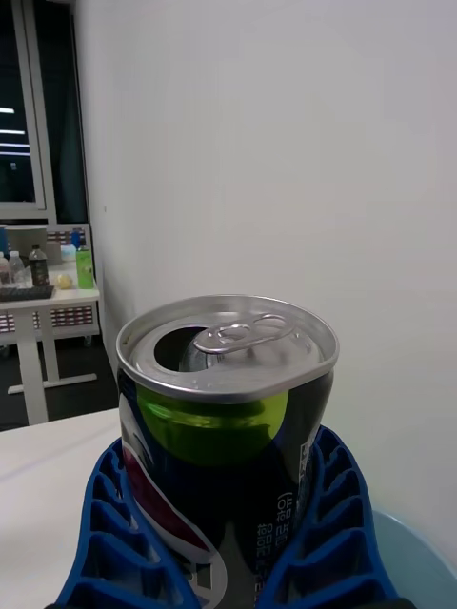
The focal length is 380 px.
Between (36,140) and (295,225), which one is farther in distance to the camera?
(36,140)

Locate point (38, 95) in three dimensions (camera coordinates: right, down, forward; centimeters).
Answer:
(-154.5, -176.0, 306.8)

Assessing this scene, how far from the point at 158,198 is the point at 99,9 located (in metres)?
1.272

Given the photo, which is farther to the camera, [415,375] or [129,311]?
[129,311]

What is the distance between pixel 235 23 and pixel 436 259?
47.2 centimetres

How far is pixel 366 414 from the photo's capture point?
369 millimetres

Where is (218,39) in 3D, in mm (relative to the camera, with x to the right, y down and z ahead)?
(-10, -425, 586)

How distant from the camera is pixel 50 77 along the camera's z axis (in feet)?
10.081

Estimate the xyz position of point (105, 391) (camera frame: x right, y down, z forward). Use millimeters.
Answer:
(-845, 597, 2644)

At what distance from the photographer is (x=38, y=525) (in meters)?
0.565

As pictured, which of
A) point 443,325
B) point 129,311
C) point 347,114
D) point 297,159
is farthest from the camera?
point 129,311

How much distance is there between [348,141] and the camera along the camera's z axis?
0.350m

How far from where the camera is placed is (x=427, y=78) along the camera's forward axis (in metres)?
0.268

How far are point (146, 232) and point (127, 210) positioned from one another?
1.172 feet

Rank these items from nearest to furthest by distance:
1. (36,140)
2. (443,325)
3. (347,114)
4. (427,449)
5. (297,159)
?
(443,325)
(427,449)
(347,114)
(297,159)
(36,140)

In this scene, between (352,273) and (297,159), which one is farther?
(297,159)

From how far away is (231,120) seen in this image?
57.1 centimetres

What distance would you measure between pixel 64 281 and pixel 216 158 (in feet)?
3.805

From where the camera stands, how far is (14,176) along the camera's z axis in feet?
10.408

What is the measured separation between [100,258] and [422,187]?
2.751m

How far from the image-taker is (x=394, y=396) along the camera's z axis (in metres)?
0.333

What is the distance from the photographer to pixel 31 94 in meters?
3.049

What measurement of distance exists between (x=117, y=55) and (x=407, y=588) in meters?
1.698
